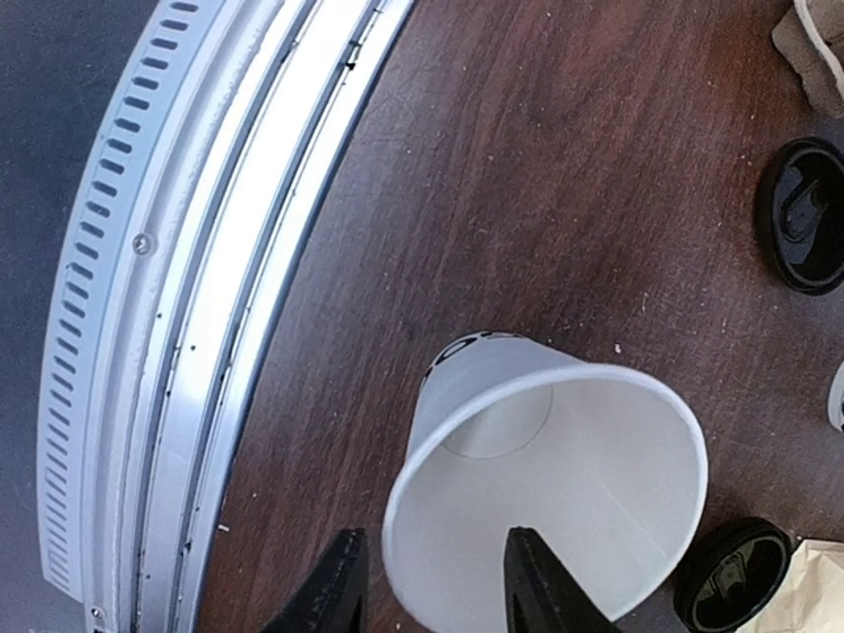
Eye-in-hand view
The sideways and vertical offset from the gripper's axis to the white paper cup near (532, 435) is 47 millimetres to the right and 47 millimetres down.
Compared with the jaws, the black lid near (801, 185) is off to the right.
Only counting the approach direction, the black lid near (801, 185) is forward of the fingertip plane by 141 millimetres.
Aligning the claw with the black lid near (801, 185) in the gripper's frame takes 213 millimetres to the right and 79 millimetres up.
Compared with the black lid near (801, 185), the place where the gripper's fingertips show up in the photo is lower.
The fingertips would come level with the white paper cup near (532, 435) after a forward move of 100 millimetres.
